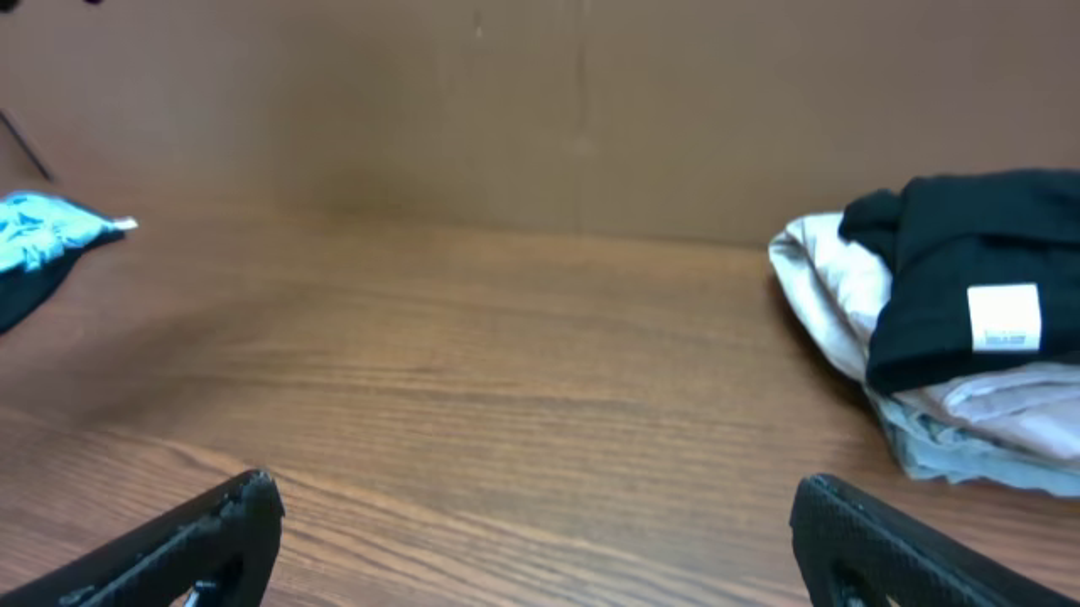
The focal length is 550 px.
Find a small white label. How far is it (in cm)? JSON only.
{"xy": [1003, 304], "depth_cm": 27.0}
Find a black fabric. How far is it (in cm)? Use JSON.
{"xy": [966, 233], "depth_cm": 32.3}
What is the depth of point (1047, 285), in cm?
27.1
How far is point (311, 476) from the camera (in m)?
0.377
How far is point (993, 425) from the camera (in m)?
0.305
